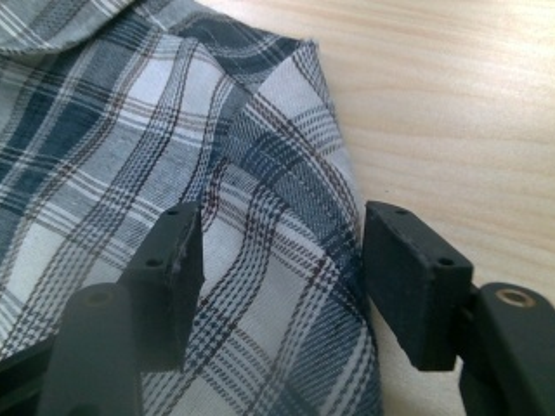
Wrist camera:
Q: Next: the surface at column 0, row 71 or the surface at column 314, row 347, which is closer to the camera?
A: surface at column 314, row 347
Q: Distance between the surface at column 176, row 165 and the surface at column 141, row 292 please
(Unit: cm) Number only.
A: 7.9
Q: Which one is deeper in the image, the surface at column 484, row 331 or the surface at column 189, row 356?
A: surface at column 189, row 356
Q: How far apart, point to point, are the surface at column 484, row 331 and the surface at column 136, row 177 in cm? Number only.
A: 11.8
